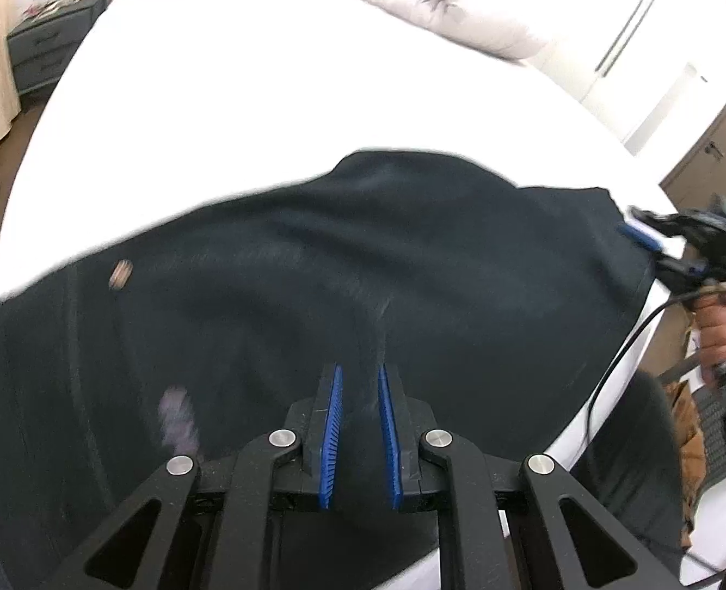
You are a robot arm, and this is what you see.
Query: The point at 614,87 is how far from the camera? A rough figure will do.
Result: 127 cm
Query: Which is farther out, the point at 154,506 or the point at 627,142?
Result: The point at 627,142
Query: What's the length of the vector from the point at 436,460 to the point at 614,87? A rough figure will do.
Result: 227 cm
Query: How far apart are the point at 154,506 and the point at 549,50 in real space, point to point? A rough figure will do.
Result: 246 cm
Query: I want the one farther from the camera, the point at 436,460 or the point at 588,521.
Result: The point at 436,460
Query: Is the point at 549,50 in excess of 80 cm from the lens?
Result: Yes
